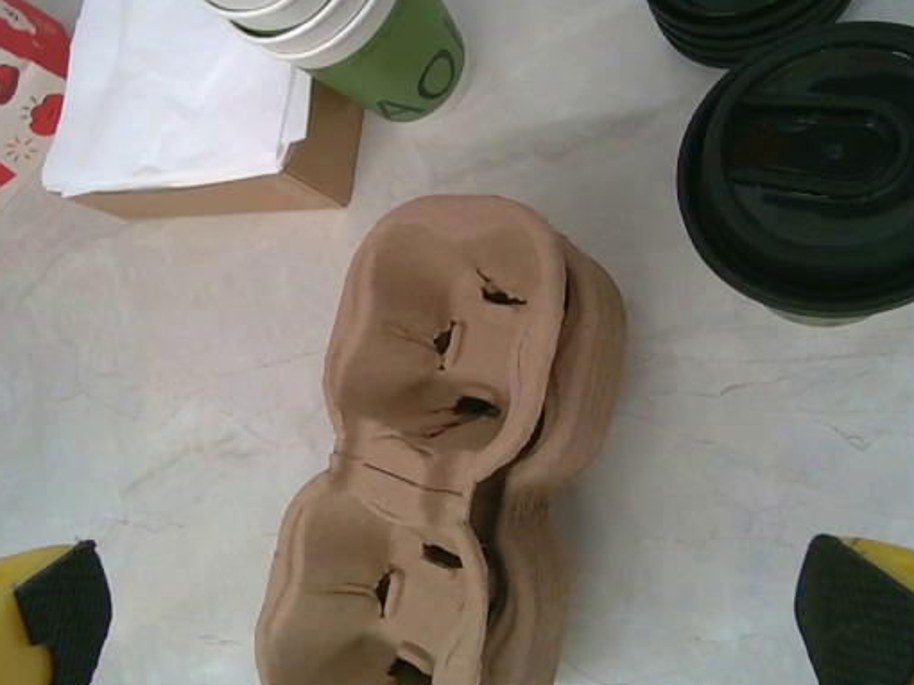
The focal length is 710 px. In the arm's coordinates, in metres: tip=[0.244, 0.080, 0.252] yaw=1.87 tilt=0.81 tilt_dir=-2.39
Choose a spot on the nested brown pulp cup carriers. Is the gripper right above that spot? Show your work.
Nested brown pulp cup carriers: pixel (448, 472)
Where the gripper would land: (685, 515)
Error right in the picture ≈ -0.065 m
Error up in the picture ≈ 0.018 m
Picture right, in the arm's axes = (cos(yaw), sin(yaw)) = (cos(1.87), sin(1.87)) = (-0.295, 0.956)
Picture up, in the arm's axes = (-sin(yaw), cos(yaw)) = (-0.956, -0.295)
Move = error right × picture right + error up × picture up = -0.065 × (-0.295, 0.956) + 0.018 × (-0.956, -0.295) = (0.002, -0.067) m
Goal = tip + move = (0.244, 0.080) + (0.002, -0.067) = (0.246, 0.013) m
Length of the move = √(0.002² + (-0.067)²) = 0.067 m
Lined up (within 0.02 m)? 0.067 ≥ 0.02, so no
